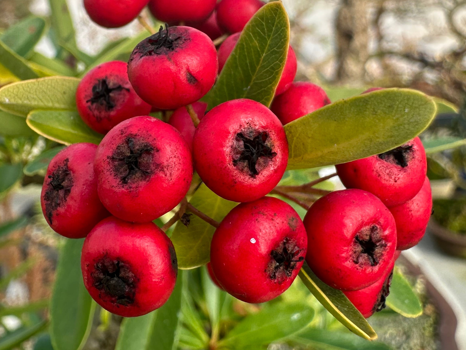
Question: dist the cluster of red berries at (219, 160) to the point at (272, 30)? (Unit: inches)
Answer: 0.4 inches

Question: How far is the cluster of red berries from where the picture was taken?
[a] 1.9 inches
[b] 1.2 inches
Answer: a

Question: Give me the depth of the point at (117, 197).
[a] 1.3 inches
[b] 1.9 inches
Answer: b

